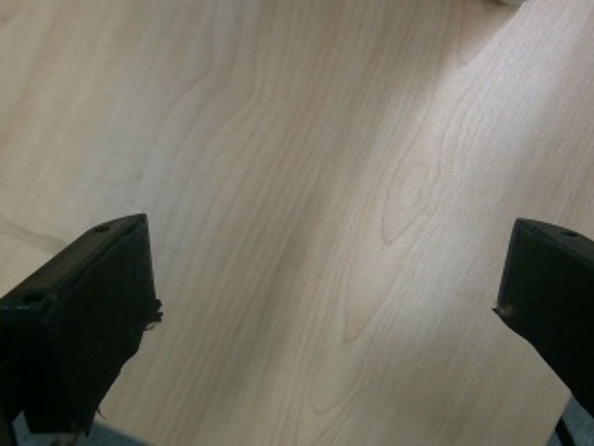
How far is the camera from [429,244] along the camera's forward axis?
0.207 meters

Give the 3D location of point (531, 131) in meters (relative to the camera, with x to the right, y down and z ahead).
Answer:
(0.117, -0.046, 0.202)

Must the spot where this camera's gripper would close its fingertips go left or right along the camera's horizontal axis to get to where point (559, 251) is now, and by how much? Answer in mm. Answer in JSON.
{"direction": "right", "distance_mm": 44}

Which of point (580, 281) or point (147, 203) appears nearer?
point (580, 281)

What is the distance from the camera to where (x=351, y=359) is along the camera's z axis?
212 mm

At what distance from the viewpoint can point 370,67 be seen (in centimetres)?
20.3

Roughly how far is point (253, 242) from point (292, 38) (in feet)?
0.347

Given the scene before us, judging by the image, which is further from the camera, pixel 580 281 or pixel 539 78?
pixel 539 78

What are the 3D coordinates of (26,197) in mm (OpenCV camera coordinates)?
(-146, -14, 214)

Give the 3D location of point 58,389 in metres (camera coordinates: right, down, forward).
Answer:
(-0.038, 0.027, 0.063)

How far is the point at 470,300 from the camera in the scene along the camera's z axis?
0.684 feet

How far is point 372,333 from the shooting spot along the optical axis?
21.1 cm

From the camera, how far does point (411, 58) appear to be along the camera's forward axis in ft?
0.662

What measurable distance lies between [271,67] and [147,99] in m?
0.067

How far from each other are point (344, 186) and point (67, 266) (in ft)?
0.503

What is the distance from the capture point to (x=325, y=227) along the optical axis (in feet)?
0.683

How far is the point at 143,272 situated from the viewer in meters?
0.091

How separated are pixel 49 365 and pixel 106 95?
182 millimetres

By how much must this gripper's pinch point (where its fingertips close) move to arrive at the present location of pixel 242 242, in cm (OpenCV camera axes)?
(-3.6, 0.3, 9.7)

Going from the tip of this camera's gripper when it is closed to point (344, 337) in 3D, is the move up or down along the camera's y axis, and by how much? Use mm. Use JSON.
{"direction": "down", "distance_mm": 52}

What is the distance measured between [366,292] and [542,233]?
130mm

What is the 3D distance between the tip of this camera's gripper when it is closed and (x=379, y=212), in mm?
100

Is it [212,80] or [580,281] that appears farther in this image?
[212,80]

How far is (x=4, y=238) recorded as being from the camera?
0.215 meters

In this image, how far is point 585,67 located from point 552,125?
0.032 meters
